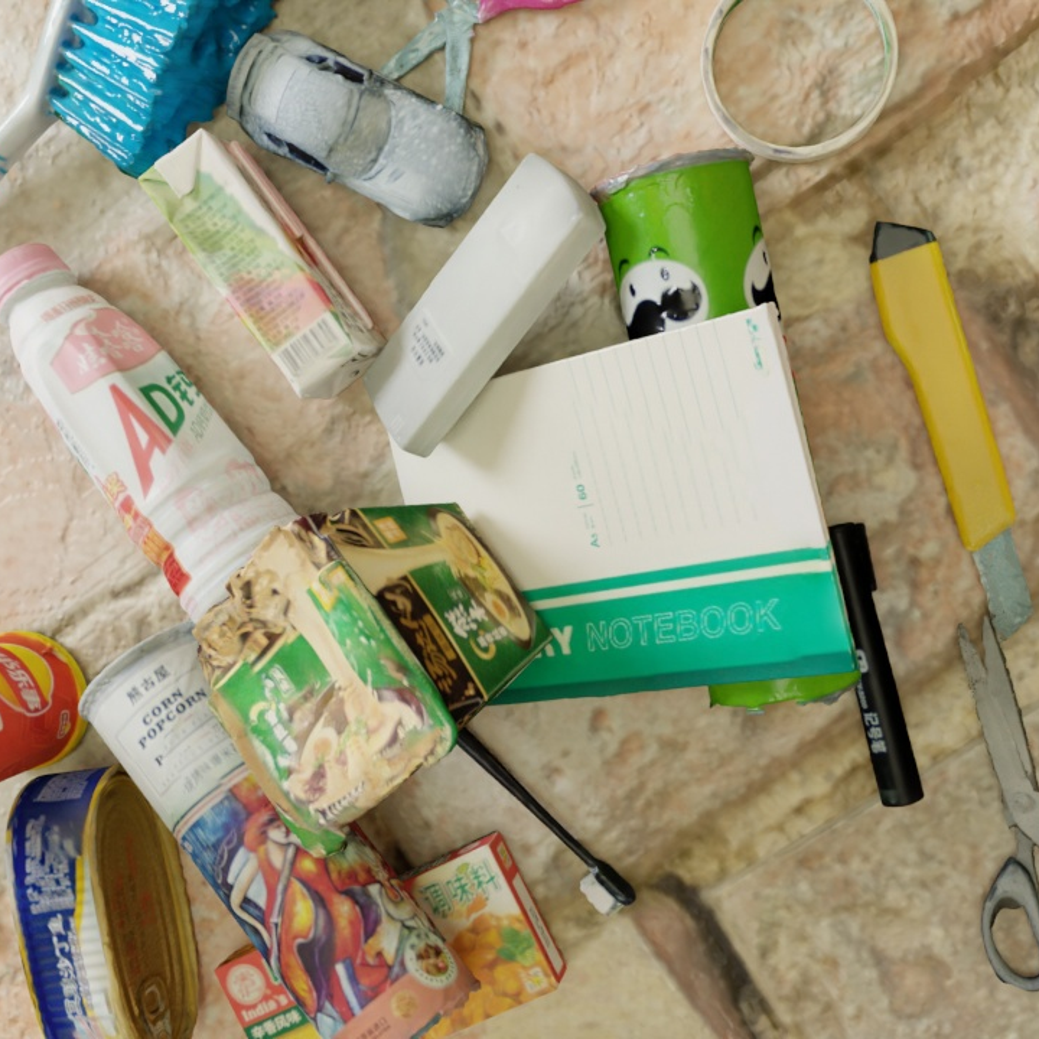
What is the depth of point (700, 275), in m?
0.540
